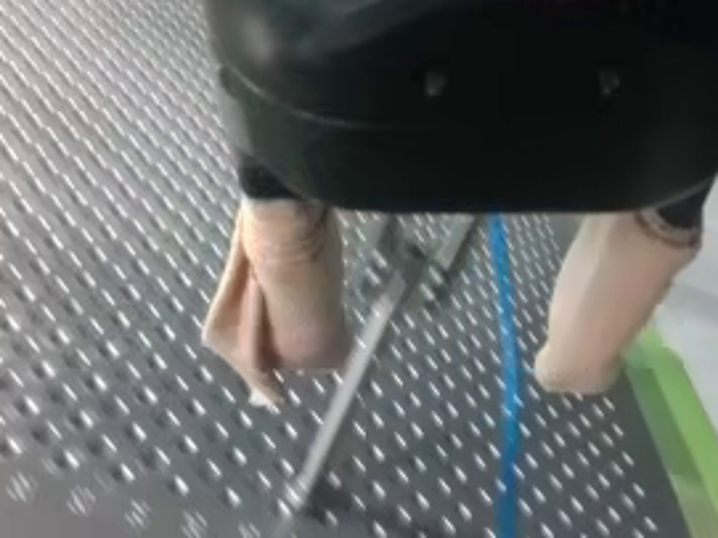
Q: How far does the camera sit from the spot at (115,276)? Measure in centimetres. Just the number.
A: 39.9
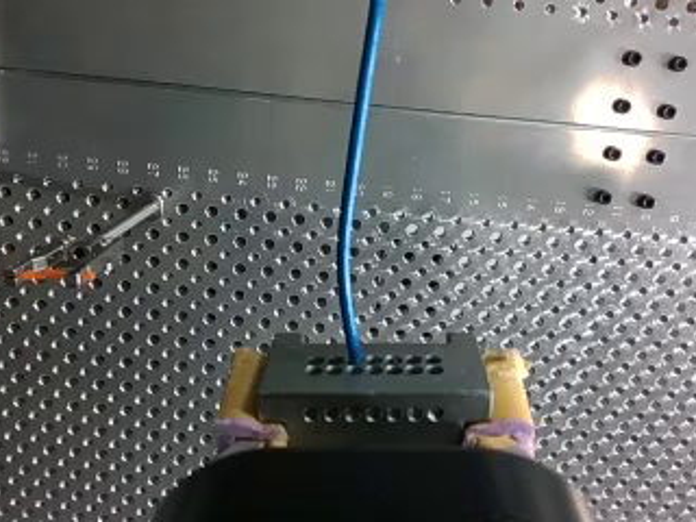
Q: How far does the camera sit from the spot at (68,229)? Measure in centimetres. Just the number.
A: 44.9
